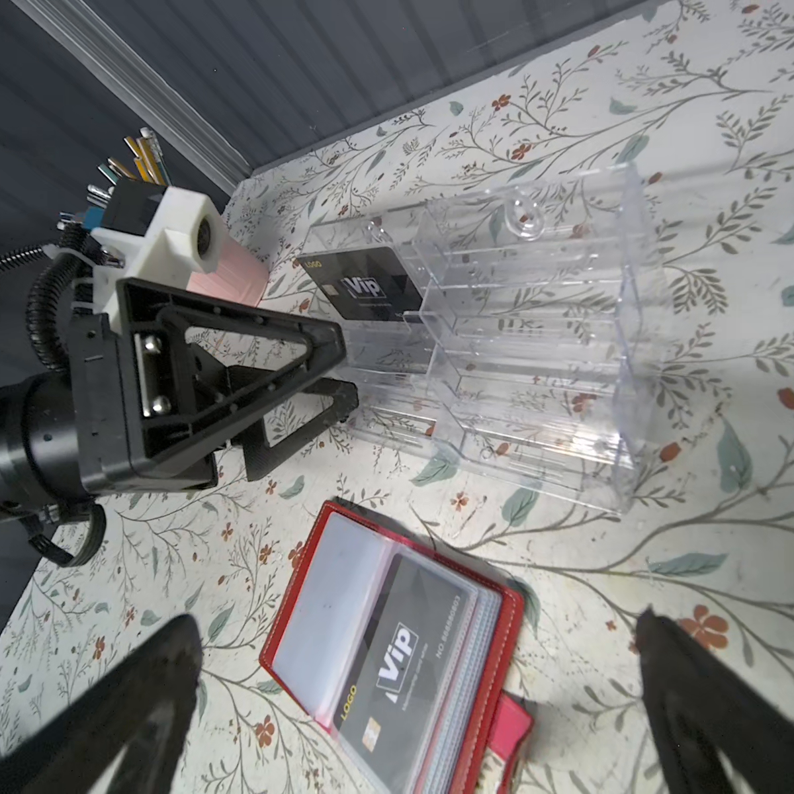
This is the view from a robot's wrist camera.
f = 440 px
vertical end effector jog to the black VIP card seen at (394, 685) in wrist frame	13 cm down.
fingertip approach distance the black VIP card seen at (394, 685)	7 cm.
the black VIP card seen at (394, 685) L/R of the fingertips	Left.
